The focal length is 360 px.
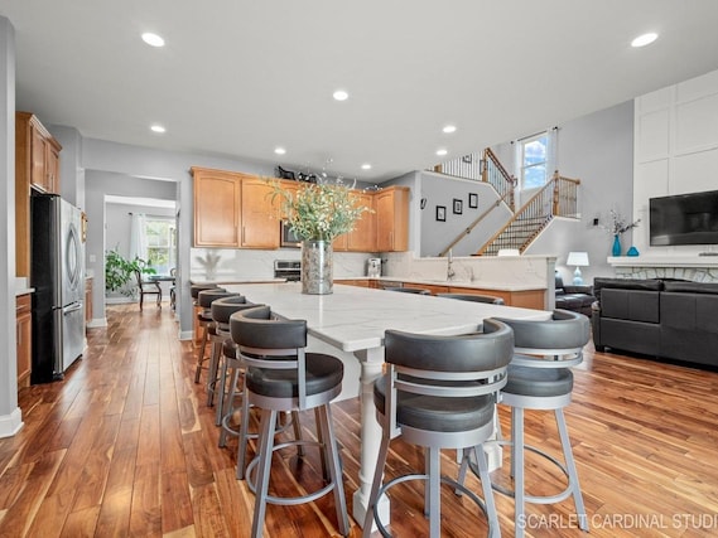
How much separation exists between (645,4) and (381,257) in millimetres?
4983

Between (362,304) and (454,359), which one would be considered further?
(362,304)

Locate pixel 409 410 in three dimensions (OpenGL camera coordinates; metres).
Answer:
(0.16, -0.46, -1.18)

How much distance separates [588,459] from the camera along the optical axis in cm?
202

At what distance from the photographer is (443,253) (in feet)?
24.6

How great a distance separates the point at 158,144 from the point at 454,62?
3.90 meters

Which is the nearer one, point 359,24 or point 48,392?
point 359,24

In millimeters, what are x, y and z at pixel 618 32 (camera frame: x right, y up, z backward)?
(1727, 1578, -2435)

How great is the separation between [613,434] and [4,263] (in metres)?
4.02

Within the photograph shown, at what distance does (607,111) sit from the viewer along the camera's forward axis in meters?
8.04

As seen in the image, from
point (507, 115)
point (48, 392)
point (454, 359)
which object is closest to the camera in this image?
point (454, 359)

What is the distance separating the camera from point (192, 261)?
16.9 feet

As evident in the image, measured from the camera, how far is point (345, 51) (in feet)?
8.72

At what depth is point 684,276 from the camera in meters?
5.08

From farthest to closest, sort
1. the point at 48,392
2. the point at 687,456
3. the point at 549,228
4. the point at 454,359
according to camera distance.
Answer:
1. the point at 549,228
2. the point at 48,392
3. the point at 687,456
4. the point at 454,359

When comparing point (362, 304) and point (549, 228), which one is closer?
point (362, 304)

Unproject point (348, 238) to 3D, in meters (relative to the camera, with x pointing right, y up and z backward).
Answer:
(-0.17, 0.51, -6.11)

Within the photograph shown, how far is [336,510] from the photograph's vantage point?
1540 mm

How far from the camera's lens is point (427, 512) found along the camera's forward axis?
1.55 meters

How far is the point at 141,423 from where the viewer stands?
240 centimetres

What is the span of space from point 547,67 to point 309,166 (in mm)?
3657

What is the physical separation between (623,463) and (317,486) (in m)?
1.65

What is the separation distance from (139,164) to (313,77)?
3.16 metres
